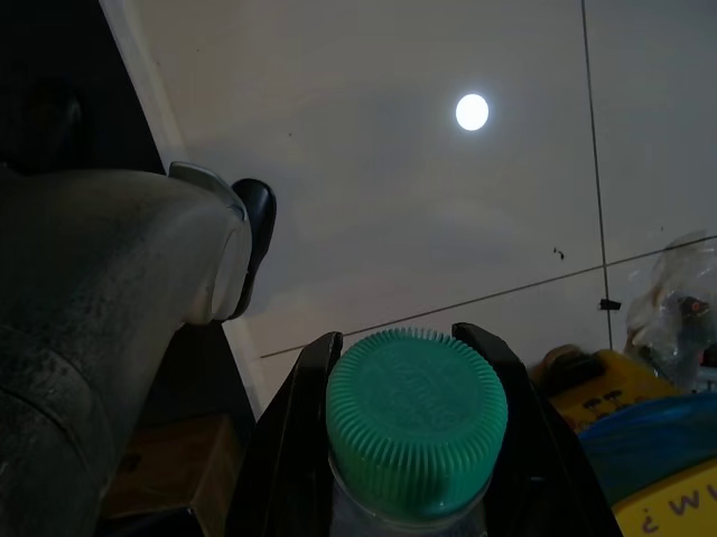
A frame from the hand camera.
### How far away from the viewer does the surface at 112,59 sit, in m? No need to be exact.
Maybe 0.54 m.

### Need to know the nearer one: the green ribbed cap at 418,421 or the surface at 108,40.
The green ribbed cap at 418,421 is nearer the lens.

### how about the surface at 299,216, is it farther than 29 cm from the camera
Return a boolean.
True

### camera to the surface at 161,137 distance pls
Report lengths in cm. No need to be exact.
It's roughly 56 cm from the lens.

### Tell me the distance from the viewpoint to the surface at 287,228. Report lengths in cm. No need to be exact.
The camera is 61 cm from the surface at 287,228.

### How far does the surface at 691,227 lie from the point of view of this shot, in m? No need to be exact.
Roughly 0.65 m from the viewpoint.

